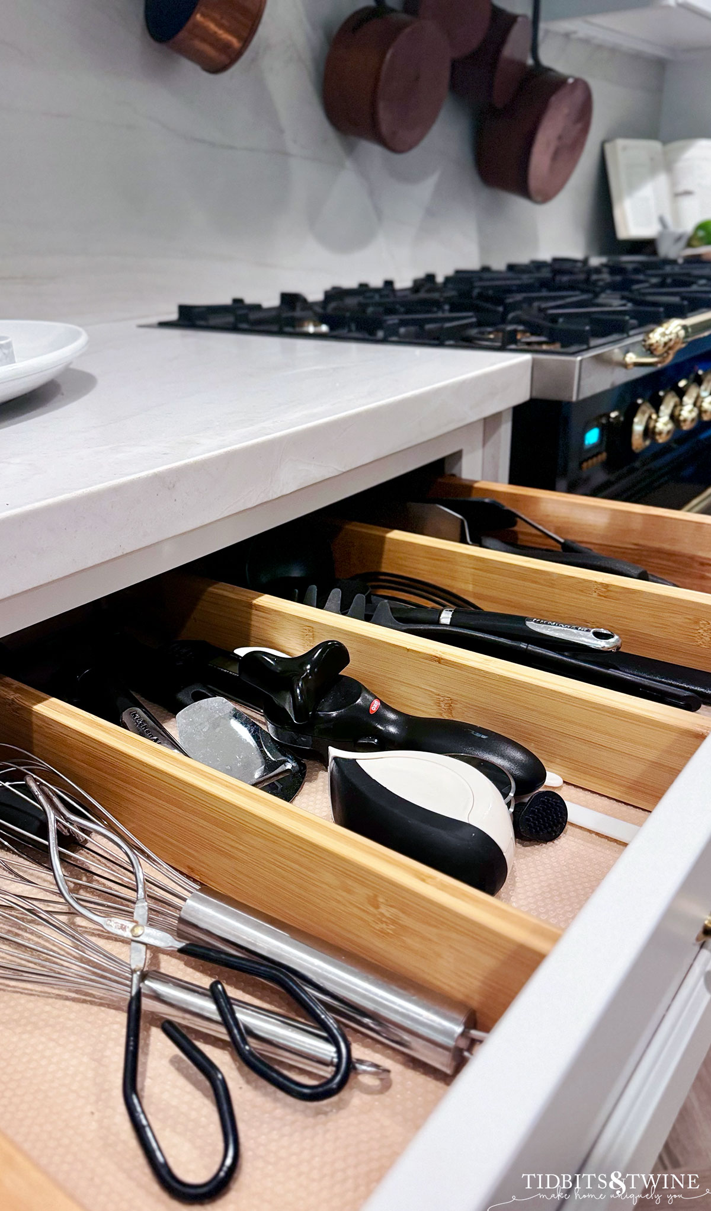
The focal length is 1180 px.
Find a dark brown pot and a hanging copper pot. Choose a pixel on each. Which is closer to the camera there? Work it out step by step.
Dark brown pot: at (387, 77), depth ≈ 125.7 cm
Hanging copper pot: at (535, 136), depth ≈ 151.2 cm
Comparison: 125.7 < 151.2
Answer: dark brown pot
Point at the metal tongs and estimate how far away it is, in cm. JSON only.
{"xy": [170, 1028], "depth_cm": 50.6}
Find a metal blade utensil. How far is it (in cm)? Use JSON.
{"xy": [237, 746], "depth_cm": 64.7}
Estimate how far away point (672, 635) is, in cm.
69.8
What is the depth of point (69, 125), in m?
1.029
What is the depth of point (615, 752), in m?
0.618
